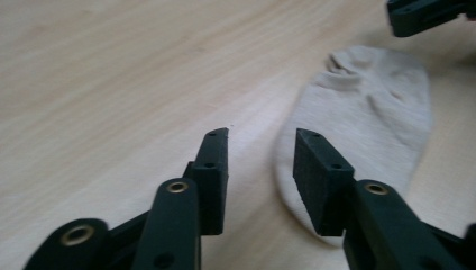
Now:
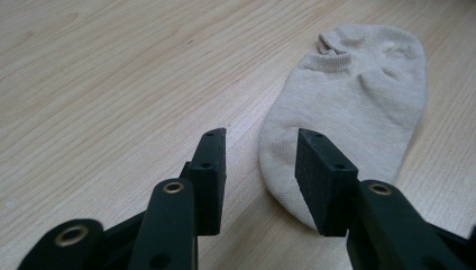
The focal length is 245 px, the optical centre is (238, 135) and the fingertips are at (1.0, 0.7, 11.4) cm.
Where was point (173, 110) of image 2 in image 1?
[182, 116]
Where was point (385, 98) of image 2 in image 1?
[393, 119]
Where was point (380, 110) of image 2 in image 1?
[388, 130]
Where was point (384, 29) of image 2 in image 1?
[390, 54]
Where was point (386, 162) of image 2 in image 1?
[394, 180]
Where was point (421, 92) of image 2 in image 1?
[426, 115]
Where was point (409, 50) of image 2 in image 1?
[413, 74]
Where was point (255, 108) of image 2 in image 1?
[263, 120]
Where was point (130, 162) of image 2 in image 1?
[137, 163]
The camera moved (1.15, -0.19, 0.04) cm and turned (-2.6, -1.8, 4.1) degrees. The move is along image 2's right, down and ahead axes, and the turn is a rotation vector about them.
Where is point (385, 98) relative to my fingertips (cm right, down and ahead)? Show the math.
Same point in image 1: (393, 119)
Lens distortion: small
Corrected for the turn = (393, 119) rotated by (2.6, 1.8, -4.1) degrees = (403, 96)
Disparity in x = 403 - 385 = 18 px
Pixels from centre = 403 - 238 = 165 px
Depth = (focal length * move right - pixels from centre * move ahead) / disparity = (245 * 1.15 - 165 * 0.04) / 18 = (281.75 - 6.6) / 18 = 275.15 / 18 = 15.3 cm
Right of the camera = (x - centre x) * depth / focal length = (385 - 238) * 15.3 / 245 = 9.2 cm
Down from the camera = (y - centre y) * depth / focal length = (98 - 135) * 15.3 / 245 = -2.3 cm
From the fingertips = (right, down, depth) - fingertips = (9.2, -2.3, 15.3) - (1.0, 0.7, 11.4) = (8.2, -3.0, 3.9) cm
Between the fingers? no
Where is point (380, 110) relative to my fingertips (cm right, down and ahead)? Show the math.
Same point in image 1: (388, 130)
Lens distortion: small
Corrected for the turn = (388, 130) rotated by (2.6, 1.8, -4.1) degrees = (398, 107)
Disparity in x = 398 - 380 = 18 px
Pixels from centre = 398 - 238 = 160 px
Depth = (focal length * move right - pixels from centre * move ahead) / disparity = (245 * 1.15 - 160 * 0.04) / 18 = (281.75 - 6.4) / 18 = 275.35 / 18 = 15.3 cm
Right of the camera = (x - centre x) * depth / focal length = (380 - 238) * 15.3 / 245 = 8.9 cm
Down from the camera = (y - centre y) * depth / focal length = (110 - 135) * 15.3 / 245 = -1.6 cm
From the fingertips = (right, down, depth) - fingertips = (8.9, -1.6, 15.3) - (1.0, 0.7, 11.4) = (7.9, -2.3, 3.9) cm
Between the fingers? no
